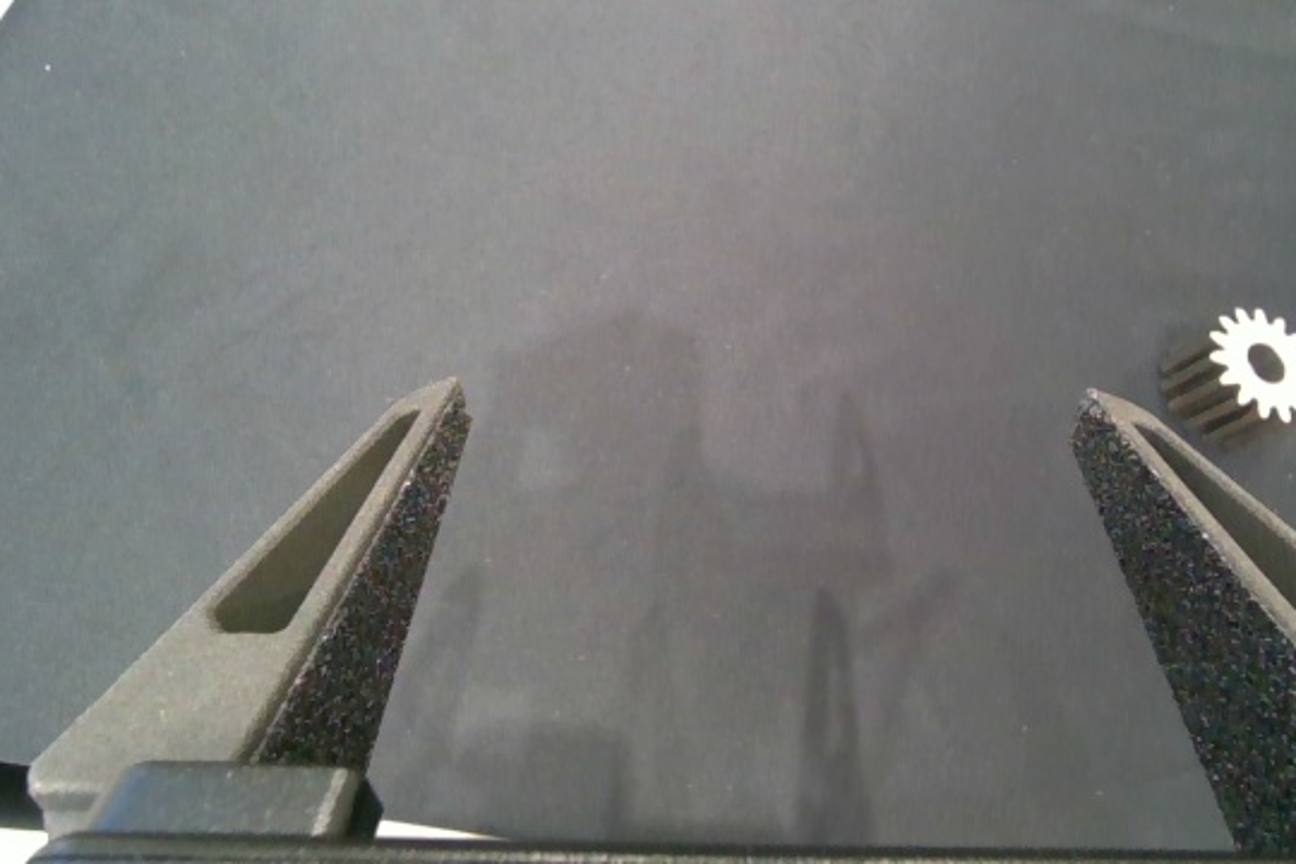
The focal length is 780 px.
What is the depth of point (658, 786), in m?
0.20
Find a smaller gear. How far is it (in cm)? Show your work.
Position in the image: (1242, 380)
Edges: (1220, 319), (1256, 423)
Size in the image = √((1256 - 1220)² + (423 - 319)²) = 110 px
True size ≈ 3.7 cm
Depth = focal length · true size / size in the image = 780 · 3.7 / 110 = 26.2 cm
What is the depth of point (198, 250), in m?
0.23
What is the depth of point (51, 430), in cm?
20.3
